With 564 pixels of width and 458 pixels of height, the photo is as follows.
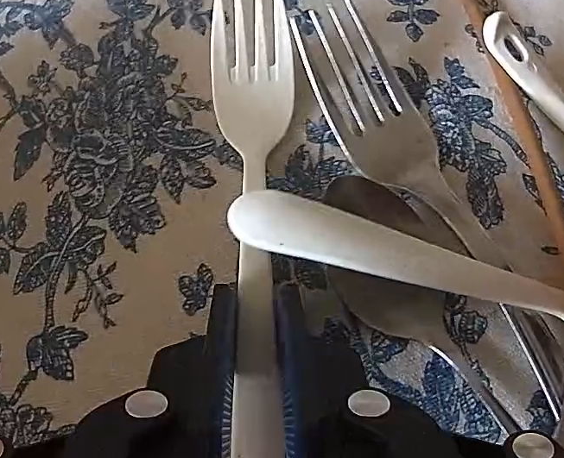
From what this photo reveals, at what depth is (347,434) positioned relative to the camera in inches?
3.14

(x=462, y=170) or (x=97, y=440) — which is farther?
(x=462, y=170)

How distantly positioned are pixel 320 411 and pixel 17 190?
0.380 ft

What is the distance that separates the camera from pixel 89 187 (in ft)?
0.485

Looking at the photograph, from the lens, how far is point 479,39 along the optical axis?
0.164 meters

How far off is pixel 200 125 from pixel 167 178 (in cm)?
2.0

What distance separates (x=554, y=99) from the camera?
148 mm

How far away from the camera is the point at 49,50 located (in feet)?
0.553

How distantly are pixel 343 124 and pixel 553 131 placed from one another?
0.226 feet

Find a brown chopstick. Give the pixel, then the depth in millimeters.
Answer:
[517, 118], 151 millimeters

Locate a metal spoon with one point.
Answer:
(379,256)

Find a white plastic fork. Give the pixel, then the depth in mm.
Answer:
[251, 92], 156 mm

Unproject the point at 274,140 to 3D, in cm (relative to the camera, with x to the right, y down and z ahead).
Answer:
(-0.2, -2.5, 15.1)

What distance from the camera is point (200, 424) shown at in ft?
0.261

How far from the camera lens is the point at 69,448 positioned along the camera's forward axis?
70mm

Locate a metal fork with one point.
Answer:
(358, 92)

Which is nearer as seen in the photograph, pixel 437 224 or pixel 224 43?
pixel 437 224

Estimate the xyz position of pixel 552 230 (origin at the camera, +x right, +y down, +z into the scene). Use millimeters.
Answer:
(78, 2, 140)

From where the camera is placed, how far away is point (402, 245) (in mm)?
120

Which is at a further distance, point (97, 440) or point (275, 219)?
point (275, 219)
